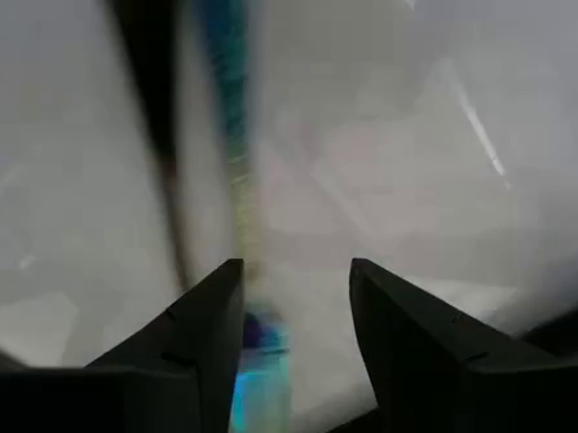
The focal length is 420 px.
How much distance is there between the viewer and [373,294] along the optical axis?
0.090 meters

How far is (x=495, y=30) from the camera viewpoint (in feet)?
0.398

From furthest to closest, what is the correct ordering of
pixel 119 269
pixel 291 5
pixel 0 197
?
pixel 119 269 > pixel 0 197 > pixel 291 5

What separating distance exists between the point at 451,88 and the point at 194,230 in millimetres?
96

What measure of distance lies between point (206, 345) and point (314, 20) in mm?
92

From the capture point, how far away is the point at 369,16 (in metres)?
0.116

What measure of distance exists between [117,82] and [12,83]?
3.1 cm

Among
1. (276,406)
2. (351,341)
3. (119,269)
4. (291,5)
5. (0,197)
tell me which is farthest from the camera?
(276,406)

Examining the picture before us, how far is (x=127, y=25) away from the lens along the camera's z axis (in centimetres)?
11.1

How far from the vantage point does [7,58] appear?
0.114m

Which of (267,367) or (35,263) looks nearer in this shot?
(35,263)

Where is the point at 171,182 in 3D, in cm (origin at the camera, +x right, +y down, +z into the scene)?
(-3.9, -1.1, 13.8)

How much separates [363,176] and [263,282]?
5.7 centimetres

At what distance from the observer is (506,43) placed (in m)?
0.123

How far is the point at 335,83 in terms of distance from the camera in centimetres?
12.5

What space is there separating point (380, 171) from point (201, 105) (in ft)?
0.204

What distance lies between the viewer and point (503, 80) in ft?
0.425

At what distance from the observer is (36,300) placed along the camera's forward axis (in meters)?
0.162

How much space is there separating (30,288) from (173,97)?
0.324ft

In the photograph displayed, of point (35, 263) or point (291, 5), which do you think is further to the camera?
point (35, 263)

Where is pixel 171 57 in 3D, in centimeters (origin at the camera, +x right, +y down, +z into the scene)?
(-3.3, -4.5, 11.7)

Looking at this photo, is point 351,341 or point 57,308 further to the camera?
point 351,341

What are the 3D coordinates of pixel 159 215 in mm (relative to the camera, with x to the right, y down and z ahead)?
(-45, 0, 145)
